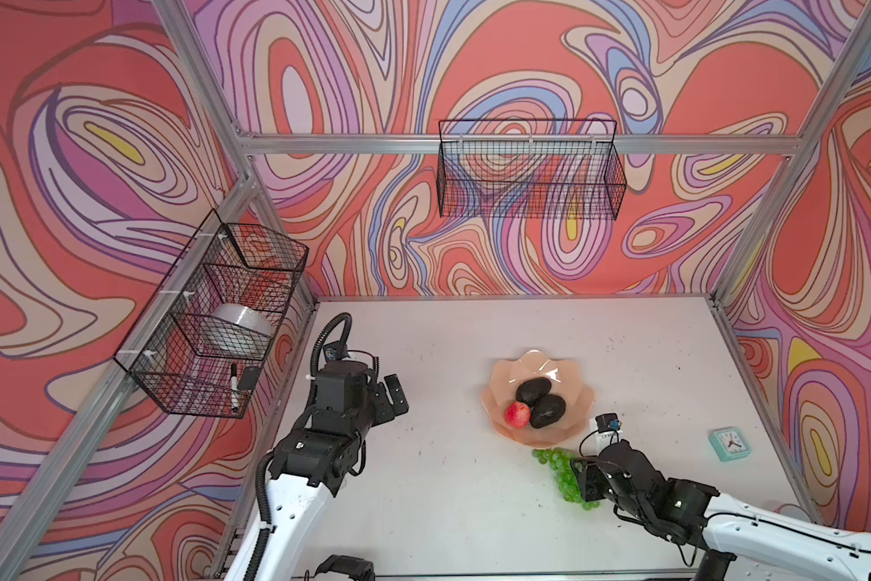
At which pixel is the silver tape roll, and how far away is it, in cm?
(246, 315), 75.2 cm
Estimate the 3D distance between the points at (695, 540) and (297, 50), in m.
1.059
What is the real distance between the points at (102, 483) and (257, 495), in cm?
33.6
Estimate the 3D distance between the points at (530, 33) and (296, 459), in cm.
82.3
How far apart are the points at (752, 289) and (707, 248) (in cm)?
15.7
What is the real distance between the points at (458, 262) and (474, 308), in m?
0.147
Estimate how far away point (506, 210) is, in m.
1.085
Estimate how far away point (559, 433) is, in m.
0.939
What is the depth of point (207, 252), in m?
0.780
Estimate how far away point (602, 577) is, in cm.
78.8
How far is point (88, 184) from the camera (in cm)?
58.6
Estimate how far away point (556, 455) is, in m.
0.890
